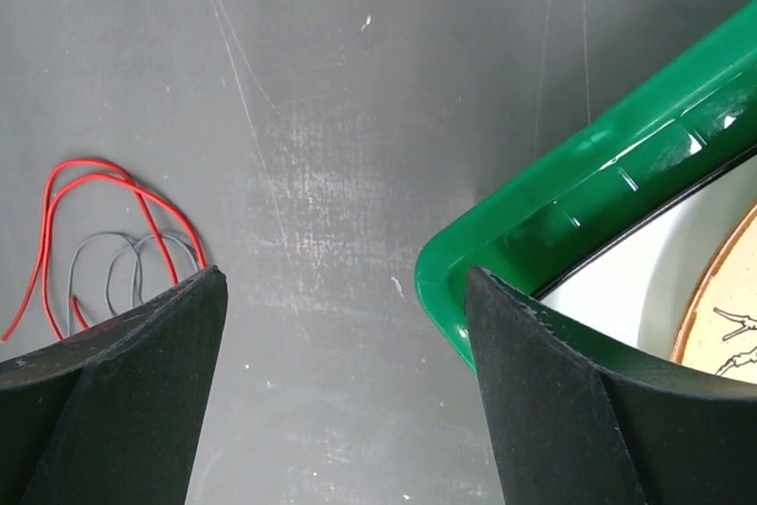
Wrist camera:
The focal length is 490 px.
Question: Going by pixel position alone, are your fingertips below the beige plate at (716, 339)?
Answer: No.

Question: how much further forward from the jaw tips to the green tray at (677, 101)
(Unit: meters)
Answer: I'd say 0.019 meters.

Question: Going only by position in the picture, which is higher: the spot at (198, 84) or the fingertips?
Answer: In the picture, the spot at (198, 84) appears higher than the fingertips.

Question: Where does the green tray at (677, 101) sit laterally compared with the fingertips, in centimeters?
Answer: About 8.5 centimeters right, I think.

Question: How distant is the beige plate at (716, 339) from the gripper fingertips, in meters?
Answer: Something like 0.124 meters.

